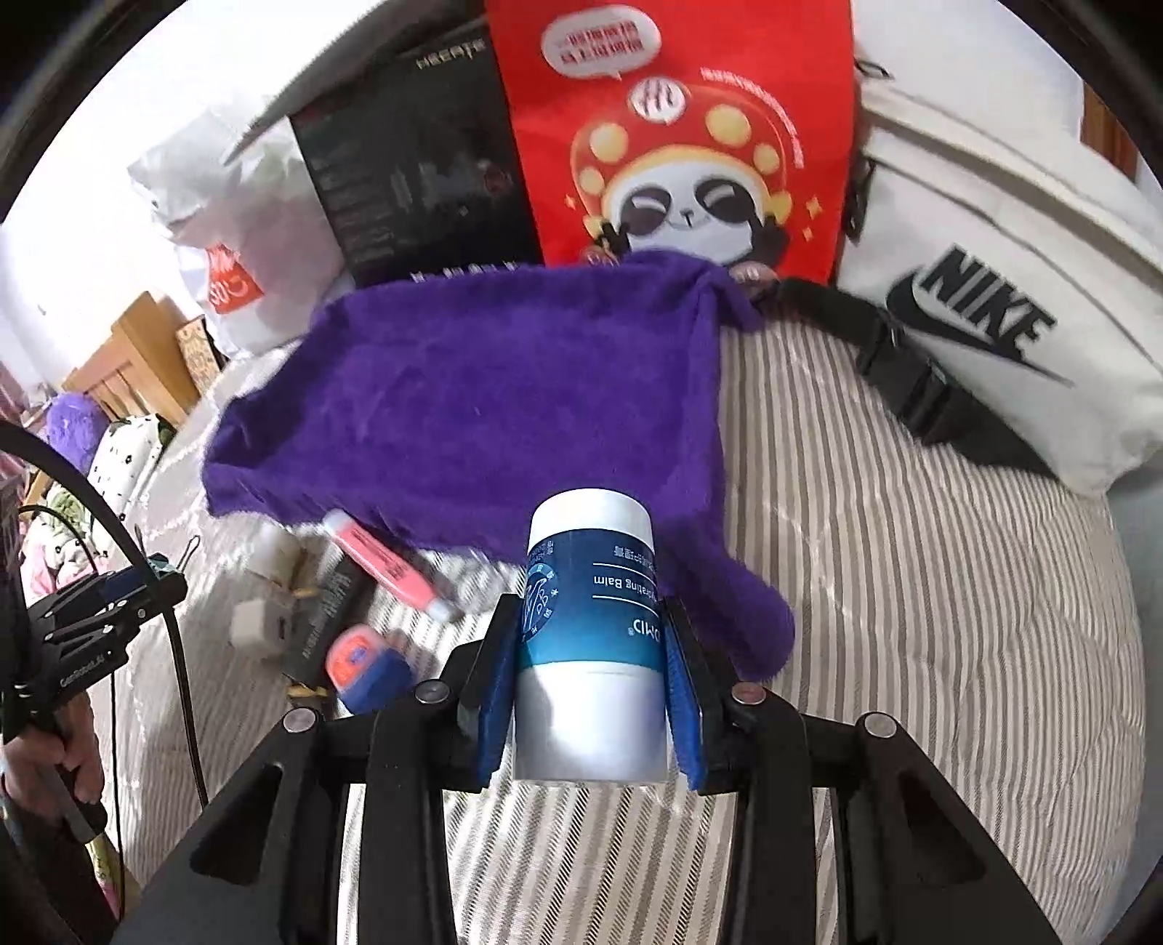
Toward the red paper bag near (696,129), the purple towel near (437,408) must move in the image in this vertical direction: up.
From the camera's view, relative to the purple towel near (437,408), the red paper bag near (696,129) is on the right.
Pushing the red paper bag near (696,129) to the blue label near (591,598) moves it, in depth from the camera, closer
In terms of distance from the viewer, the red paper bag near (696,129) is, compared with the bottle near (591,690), farther.
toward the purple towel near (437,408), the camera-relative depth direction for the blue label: farther
